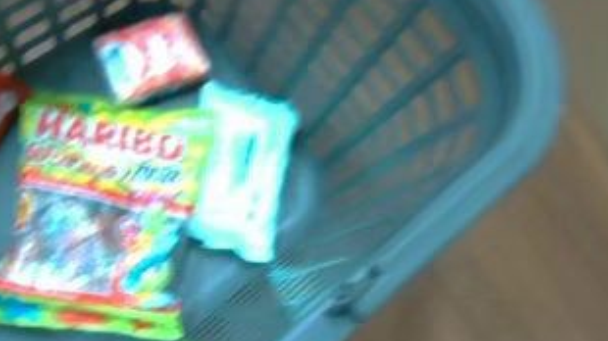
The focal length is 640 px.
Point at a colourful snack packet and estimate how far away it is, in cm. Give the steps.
Pixel: (153, 57)
Edge pixels: (105, 73), (197, 41)
Span in pixels = √((197 - 105)² + (73 - 41)²) = 97 px
Physical span ≈ 7.6 cm
Distance = focal length × physical span / span in pixels = 640 × 7.6 / 97 = 50.1 cm
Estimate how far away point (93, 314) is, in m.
0.44
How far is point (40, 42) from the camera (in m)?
0.46
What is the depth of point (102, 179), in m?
0.46
